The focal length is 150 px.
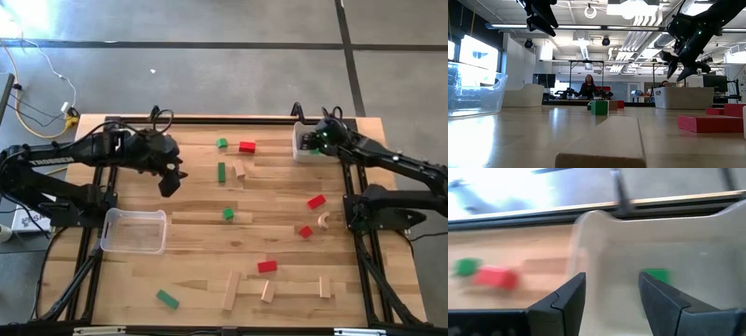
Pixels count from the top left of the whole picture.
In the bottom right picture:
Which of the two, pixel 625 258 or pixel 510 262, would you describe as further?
pixel 510 262

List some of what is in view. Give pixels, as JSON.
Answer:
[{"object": "green block", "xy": [655, 275]}]

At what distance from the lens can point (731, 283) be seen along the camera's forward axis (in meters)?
0.18

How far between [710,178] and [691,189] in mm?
34

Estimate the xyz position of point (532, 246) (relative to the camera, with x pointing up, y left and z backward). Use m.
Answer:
(0.011, 0.133, -0.296)

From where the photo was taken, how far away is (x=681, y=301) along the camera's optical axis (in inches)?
2.55

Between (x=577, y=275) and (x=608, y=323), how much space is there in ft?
0.46

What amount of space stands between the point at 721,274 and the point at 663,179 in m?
0.18

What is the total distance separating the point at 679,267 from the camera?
0.694 feet

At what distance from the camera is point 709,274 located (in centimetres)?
19.5

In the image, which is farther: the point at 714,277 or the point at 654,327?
the point at 714,277

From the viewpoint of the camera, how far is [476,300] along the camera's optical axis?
28.0cm

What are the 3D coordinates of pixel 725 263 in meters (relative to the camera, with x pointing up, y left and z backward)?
(-0.015, -0.164, -0.195)

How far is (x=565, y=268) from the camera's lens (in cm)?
25.9

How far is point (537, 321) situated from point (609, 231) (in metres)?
0.19

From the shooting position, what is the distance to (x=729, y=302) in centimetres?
17.8

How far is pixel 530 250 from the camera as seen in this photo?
293 millimetres
